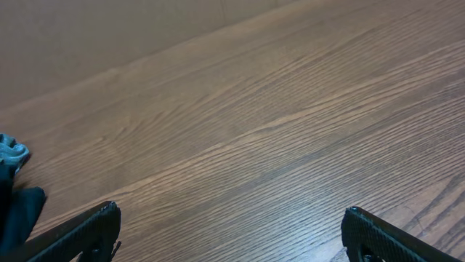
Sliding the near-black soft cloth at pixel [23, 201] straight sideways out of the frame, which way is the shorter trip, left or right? left
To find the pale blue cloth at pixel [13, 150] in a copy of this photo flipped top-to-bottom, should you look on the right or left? left
